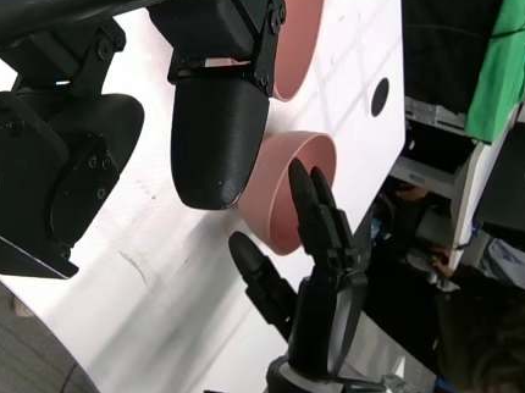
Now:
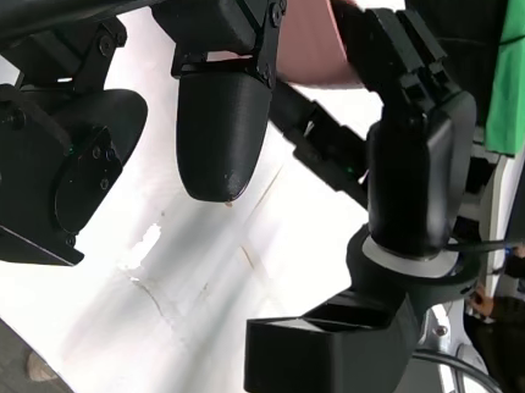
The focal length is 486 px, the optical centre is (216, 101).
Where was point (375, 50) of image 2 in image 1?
moved
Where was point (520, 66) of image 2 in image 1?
[508, 59]
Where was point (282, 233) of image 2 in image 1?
hidden
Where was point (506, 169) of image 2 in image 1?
[482, 153]
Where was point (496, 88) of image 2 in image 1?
[482, 78]
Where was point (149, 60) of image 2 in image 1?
[151, 60]
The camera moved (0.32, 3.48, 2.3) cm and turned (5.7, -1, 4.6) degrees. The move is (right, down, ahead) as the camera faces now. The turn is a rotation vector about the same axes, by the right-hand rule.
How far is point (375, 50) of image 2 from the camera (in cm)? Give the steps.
Match in image 1: it moved, so can't triangulate
Depth ≈ 24.8 cm
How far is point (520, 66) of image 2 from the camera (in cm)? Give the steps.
Match in image 1: (508, 59)
Lens distortion: small
Without the rotation = (508, 59) rotated by (-5.7, 1, -4.6) degrees = (515, 84)
Parallax in y = 84 - 66 = 18 px
Pixels from centre = 84 - 101 = -17 px
Depth = (focal length · move down - pixels from centre · move ahead) / parallax = (486 · 3.48 - (-17) · 2.3) / 18 = (1691.28 - (-39.1)) / 18 = 1730.38 / 18 = 96.1 cm
